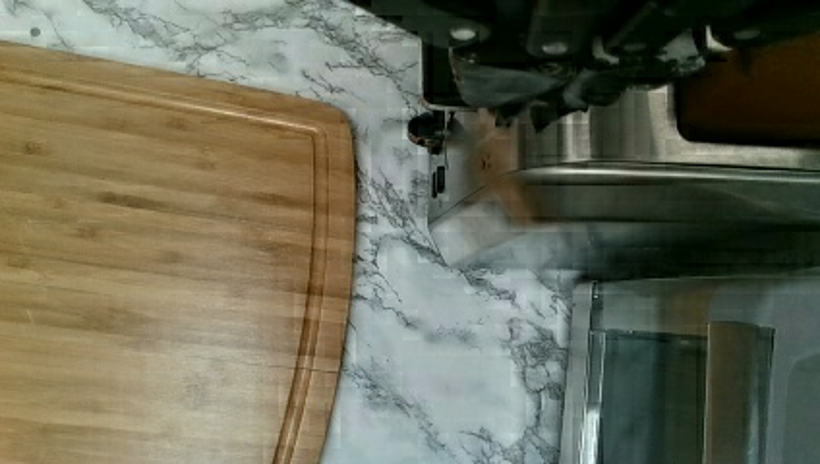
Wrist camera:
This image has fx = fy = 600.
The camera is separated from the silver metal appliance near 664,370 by 36 cm.
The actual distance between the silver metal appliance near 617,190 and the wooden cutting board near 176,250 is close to 25 cm.
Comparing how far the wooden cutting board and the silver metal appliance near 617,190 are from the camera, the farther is the wooden cutting board.
